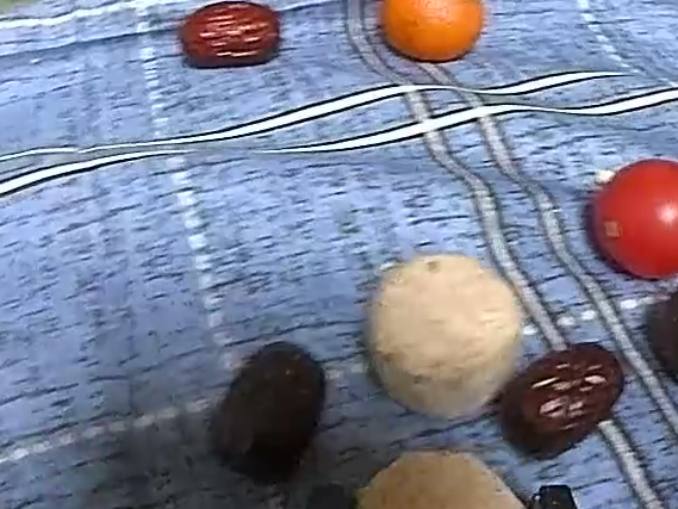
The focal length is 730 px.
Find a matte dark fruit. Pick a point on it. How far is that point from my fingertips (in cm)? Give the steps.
Where the fingertips would meet: at (440, 507), depth ≈ 13.1 cm
Matte dark fruit: at (271, 409), depth ≈ 12.6 cm
Forward = object depth − fingertip depth = 12.6 − 13.1 = -0.5 cm
Right of the fingertips ≈ -3.0 cm
Down from the fingertips ≈ -1.8 cm
Total distance = √(forward² + right² + down²) = √((-0.5)² + (-3.0)² + (-1.8)²) = 3.5 cm
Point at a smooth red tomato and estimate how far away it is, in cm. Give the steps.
Pixel: (655, 218)
Opposite edges: (652, 159), (652, 280)
Size in pixels = 280 − 159 = 121 px
Real size ≈ 2.9 cm
Depth = focal length × real size ÷ size in pixels = 730 × 2.9 ÷ 121 = 17.5 cm
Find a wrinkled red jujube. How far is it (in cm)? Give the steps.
Pixel: (563, 397)
Opposite edges: (506, 437), (617, 359)
Size in pixels = √((617 − 506)² + (437 − 359)²) = 136 px
Real size ≈ 2.7 cm
Depth = focal length × real size ÷ size in pixels = 730 × 2.7 ÷ 136 = 14.5 cm
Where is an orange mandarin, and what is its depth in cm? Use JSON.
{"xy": [431, 16], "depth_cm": 21.2}
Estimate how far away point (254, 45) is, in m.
0.204
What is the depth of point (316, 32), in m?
0.225
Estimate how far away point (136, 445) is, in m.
0.131
